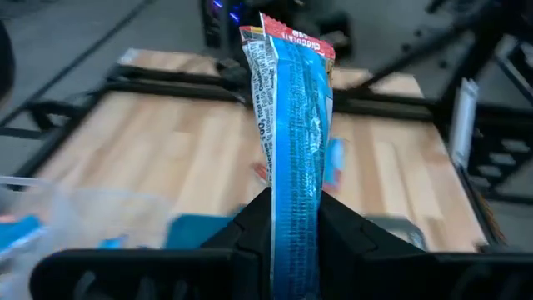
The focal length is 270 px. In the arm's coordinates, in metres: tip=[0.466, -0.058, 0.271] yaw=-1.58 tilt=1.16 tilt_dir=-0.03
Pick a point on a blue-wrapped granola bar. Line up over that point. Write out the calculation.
Blue-wrapped granola bar: pixel (291, 117)
Going straight down, the gripper lands at: (293, 199)
Offset right in the image: about -0.004 m
Offset up in the image: about 0.007 m
Image right, in the arm's axes = (cos(yaw), sin(yaw)) = (cos(-1.58), sin(-1.58)) = (-0.009, -1.000)
Image up, in the arm's axes = (-sin(yaw), cos(yaw)) = (1.000, -0.009)
Move = offset right * image right + offset up * image up = -0.004 * (-0.009, -1.000) + 0.007 * (1.000, -0.009) = (0.007, 0.004) m
New position = tip + move = (0.466, -0.058) + (0.007, 0.004) = (0.473, -0.054) m
Distance to move = sqrt(0.007^2 + 0.004^2) = 0.008 m
Lined up to begin with (within 0.02 m)? 0.008 < 0.02, so yes
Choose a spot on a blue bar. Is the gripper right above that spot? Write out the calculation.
Blue bar: pixel (293, 207)
Going straight down, the gripper lands at: (293, 199)
Offset right in the image: about -0.003 m
Offset up in the image: about -0.018 m
Image right, in the arm's axes = (cos(yaw), sin(yaw)) = (cos(-1.58), sin(-1.58)) = (-0.009, -1.000)
Image up, in the arm's axes = (-sin(yaw), cos(yaw)) = (1.000, -0.009)
Move = offset right * image right + offset up * image up = -0.003 * (-0.009, -1.000) + (-0.018) * (1.000, -0.009) = (-0.018, 0.003) m
New position = tip + move = (0.466, -0.058) + (-0.018, 0.003) = (0.448, -0.055) m
Distance to move = sqrt((-0.018)^2 + 0.003^2) = 0.018 m
Lined up (within 0.02 m)? 0.018 < 0.02, so yes
